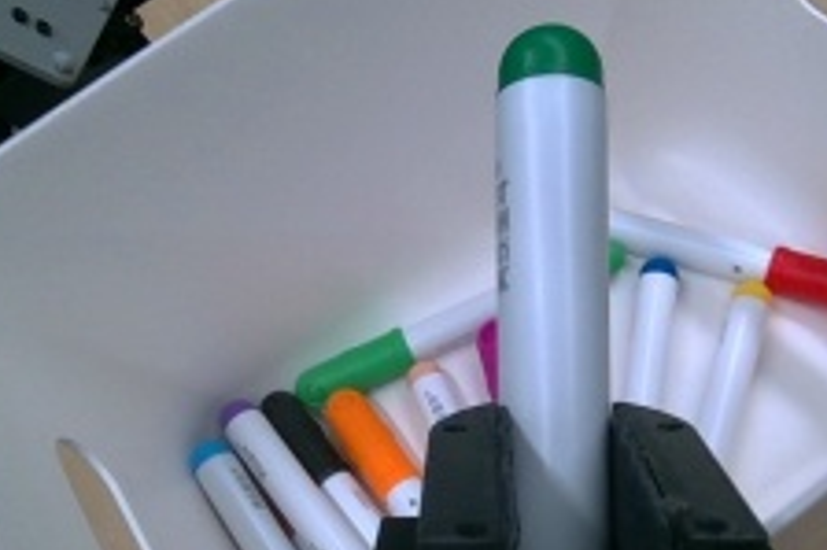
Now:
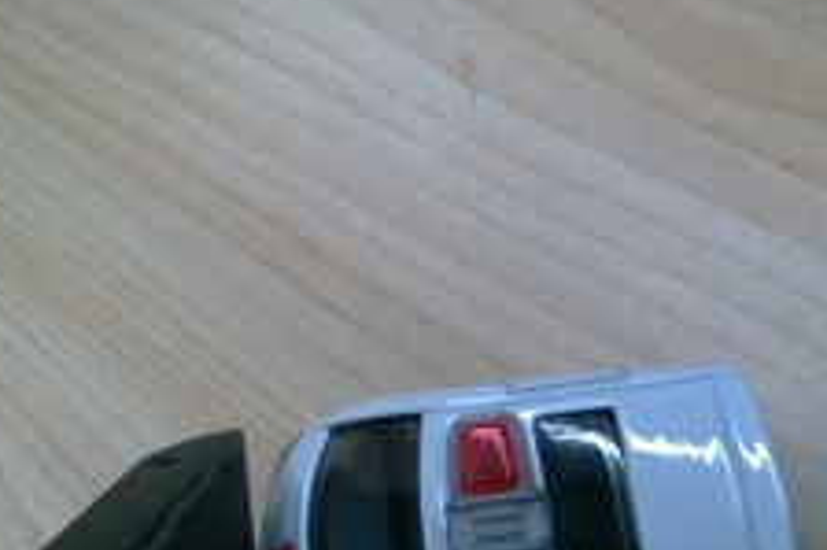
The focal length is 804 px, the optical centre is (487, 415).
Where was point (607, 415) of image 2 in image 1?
out of view
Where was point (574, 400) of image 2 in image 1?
out of view
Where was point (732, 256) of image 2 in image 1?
out of view
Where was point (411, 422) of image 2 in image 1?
out of view
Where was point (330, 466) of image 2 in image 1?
out of view
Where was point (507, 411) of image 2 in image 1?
out of view
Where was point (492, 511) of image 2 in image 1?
out of view
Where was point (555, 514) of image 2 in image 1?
out of view
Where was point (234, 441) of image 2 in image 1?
on the gripper
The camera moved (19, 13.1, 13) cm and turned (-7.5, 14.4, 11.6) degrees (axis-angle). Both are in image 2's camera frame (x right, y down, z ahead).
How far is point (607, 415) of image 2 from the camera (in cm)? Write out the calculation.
Same point in image 1: out of view, so can't triangulate
Depth by eye ≈ 7.9 cm
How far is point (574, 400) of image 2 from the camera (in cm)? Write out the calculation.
Same point in image 1: out of view, so can't triangulate
Depth by eye ≈ 7.9 cm
